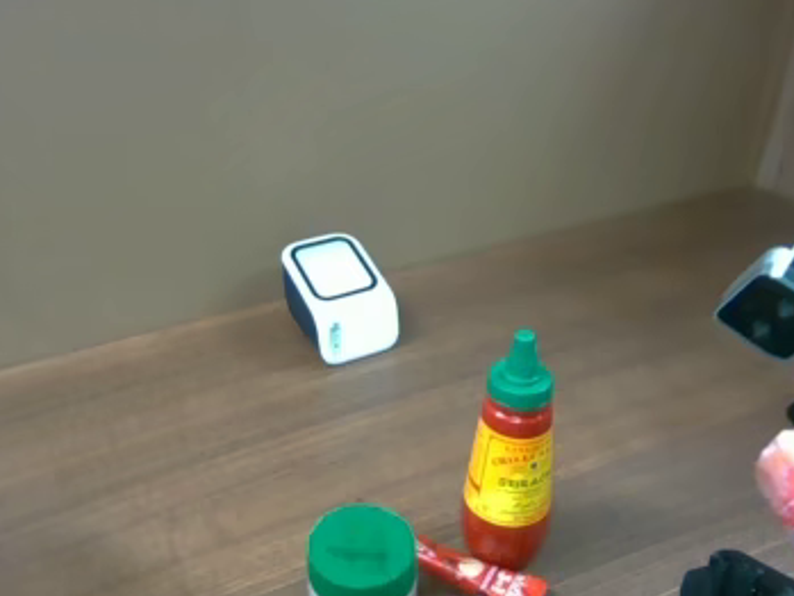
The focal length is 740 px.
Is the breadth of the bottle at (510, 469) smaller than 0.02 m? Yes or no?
No
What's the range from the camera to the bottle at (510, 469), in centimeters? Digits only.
47.1
